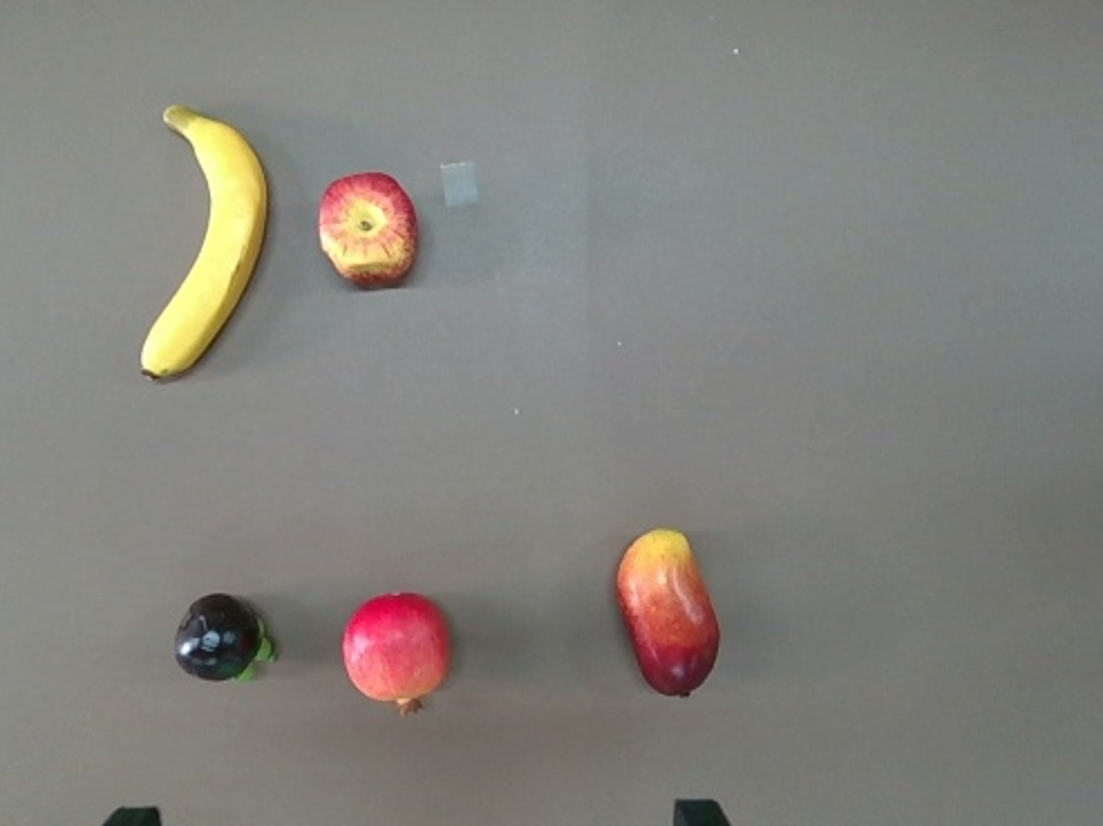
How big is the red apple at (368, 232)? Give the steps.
Physical size ≈ 7.2 cm
Opposite edges: (368, 173), (368, 285)
Size in pixels = 285 − 173 = 112 px
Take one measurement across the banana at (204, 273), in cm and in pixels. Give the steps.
Physical size ≈ 16.5 cm
Opposite edges: (197, 359), (219, 122)
Size in pixels = √((219 − 197)² + (359 − 122)²) = 238 px
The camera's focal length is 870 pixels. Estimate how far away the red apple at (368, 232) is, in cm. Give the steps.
Distance = focal length × physical size / size in pixels = 870 × 7.2 / 112 = 55.9 cm
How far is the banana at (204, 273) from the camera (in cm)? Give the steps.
Distance = focal length × physical size / size in pixels = 870 × 16.5 / 238 = 60.3 cm
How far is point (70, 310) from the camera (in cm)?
63.8
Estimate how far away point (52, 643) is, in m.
0.671
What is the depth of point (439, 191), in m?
0.623
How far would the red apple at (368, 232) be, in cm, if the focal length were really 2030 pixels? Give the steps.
Distance = focal length × physical size / size in pixels = 2030 × 7.2 / 112 = 130.5 cm
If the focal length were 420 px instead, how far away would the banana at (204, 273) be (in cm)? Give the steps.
Distance = focal length × physical size / size in pixels = 420 × 16.5 / 238 = 29.1 cm
